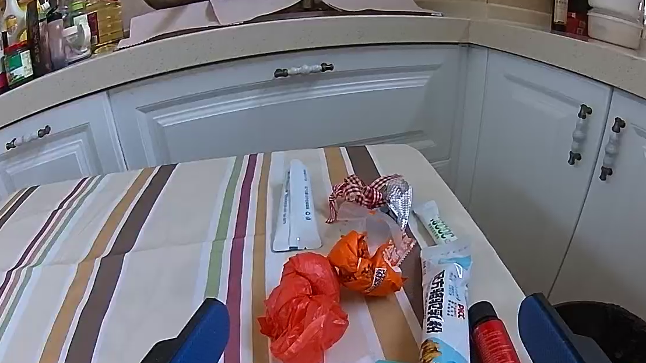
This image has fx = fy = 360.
Give your best guess for how wide the red-orange plastic bag seen at column 304, row 319 is.
(A) 36 mm
(B) 52 mm
(C) 24 mm
(D) 16 mm
(B)
Estimate depth: the red-orange plastic bag seen at column 304, row 319.
(A) 198 mm
(B) 426 mm
(C) 919 mm
(A)
